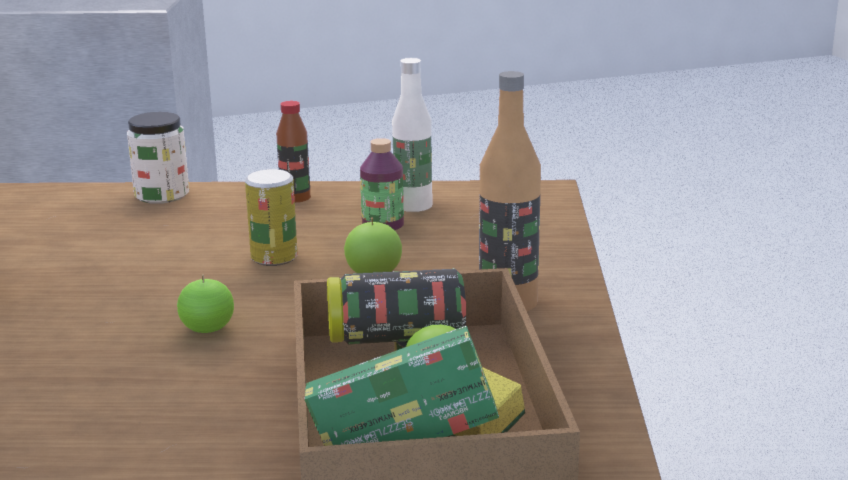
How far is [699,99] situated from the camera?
4.872 m

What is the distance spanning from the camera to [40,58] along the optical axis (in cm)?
268.0

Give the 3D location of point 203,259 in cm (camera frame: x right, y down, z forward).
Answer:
(-31.2, 2.8, 168.4)

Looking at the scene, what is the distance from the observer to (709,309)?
306.9 cm

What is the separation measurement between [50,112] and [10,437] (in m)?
1.612

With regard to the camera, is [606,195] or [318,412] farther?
[606,195]

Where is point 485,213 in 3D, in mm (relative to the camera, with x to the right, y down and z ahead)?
(76, -33, 1475)

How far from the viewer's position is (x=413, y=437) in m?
1.125

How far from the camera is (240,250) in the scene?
1.713 metres

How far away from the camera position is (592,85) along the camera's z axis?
16.714 feet

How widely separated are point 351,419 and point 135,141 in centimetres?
89.2

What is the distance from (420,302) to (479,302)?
162 millimetres

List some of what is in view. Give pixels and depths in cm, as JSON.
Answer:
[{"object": "box", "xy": [404, 394], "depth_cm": 111.2}]

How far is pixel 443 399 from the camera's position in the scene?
43.91 inches

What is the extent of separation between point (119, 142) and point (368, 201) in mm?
1184

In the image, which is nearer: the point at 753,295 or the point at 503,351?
the point at 503,351

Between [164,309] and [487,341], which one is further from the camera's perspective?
[164,309]

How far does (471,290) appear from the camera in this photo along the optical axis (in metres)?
1.454
